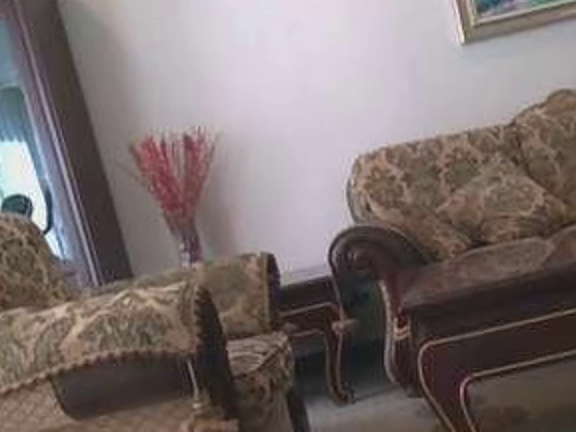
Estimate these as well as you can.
<question>Estimate depth: pixel <485, 61>. (in centimeters) Just the number.</question>
<answer>364</answer>
<question>How far from the camera would you say pixel <513, 257> is? (in centimeters) Just the number.</question>
<answer>200</answer>
<question>Tell me whether pixel <221, 15> is closer to the camera than pixel <559, 371>.</question>
<answer>no</answer>
<question>What depth does the camera see pixel <27, 39> at? (in centimeters) Just the number.</question>
<answer>346</answer>
<question>I'm wondering how far pixel <27, 39> is from pixel <559, 371>. (in centimeters) Just the number.</question>
<answer>249</answer>
<question>For this image, determine the depth of pixel <313, 163>. (in centimeters) Just the number.</question>
<answer>374</answer>
<question>Camera distance of pixel <379, 359>? (in centimeters) Just the number.</question>
<answer>347</answer>
<question>For the log: distance between pixel <221, 15> and pixel <313, 163>? (in centimeters) Just the number.</question>
<answer>78</answer>
